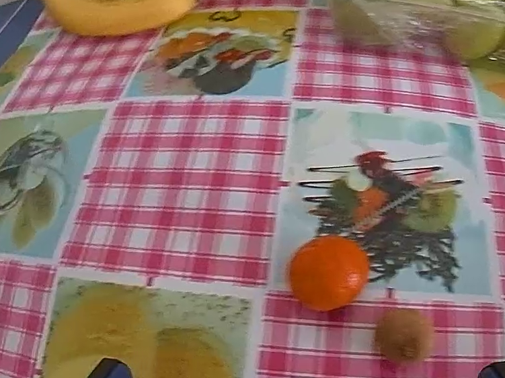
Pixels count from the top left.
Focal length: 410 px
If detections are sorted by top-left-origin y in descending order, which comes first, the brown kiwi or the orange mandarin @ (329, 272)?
The brown kiwi
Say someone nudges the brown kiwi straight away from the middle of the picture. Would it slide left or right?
Right
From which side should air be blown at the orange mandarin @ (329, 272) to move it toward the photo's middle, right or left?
Right
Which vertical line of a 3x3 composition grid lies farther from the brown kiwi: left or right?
Left
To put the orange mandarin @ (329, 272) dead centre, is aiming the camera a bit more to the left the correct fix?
No
